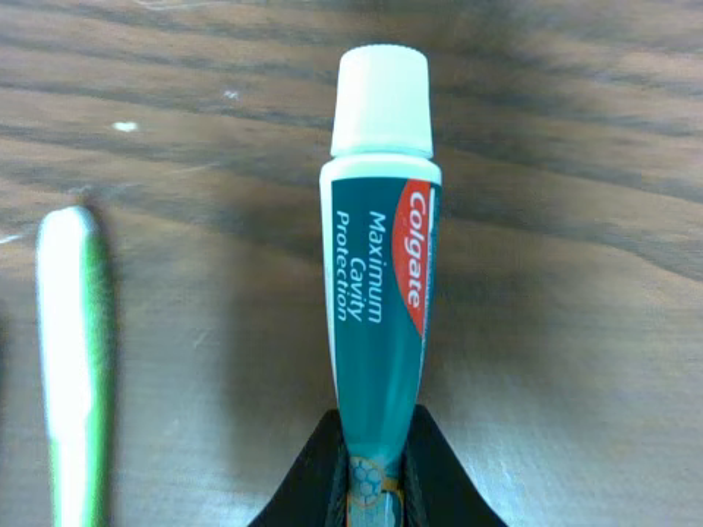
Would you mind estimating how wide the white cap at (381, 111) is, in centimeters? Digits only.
1.6
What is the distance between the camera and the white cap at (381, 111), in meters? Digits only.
0.081
